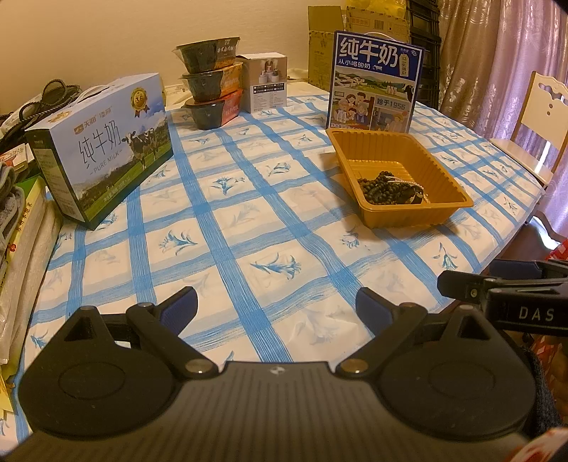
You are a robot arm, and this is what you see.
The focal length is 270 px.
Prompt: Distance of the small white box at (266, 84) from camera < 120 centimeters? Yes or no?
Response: Yes

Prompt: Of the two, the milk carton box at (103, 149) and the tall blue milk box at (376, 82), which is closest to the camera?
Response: The milk carton box sits closer.

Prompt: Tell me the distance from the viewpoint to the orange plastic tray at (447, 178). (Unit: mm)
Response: That's 401 millimeters.

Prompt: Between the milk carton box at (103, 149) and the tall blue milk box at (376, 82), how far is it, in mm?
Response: 617 millimeters or so.

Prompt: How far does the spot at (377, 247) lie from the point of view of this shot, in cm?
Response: That's 35.8 centimeters.

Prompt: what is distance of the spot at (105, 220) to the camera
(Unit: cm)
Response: It's about 40.3 centimeters away.

